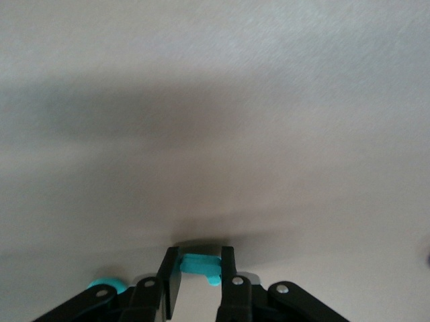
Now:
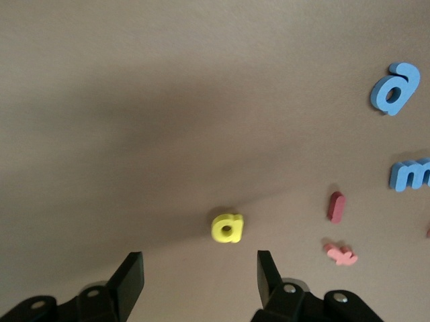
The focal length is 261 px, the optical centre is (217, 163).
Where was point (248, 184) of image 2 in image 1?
out of view
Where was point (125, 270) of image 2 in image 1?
on the gripper
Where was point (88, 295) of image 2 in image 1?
on the gripper
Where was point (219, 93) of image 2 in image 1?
[272, 240]
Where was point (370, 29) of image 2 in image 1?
out of view
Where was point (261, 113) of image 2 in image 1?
[312, 262]
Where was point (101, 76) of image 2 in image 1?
[150, 212]
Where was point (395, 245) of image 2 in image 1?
out of view
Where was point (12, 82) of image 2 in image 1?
[50, 208]
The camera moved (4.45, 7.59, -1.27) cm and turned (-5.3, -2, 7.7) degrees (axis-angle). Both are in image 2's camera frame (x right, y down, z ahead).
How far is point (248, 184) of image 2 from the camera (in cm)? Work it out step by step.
In image 1: out of view, so can't triangulate
Depth by eye ≈ 21.0 cm
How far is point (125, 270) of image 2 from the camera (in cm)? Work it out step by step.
In image 1: it moves with the camera, so can't triangulate
Depth by eye ≈ 13.1 cm
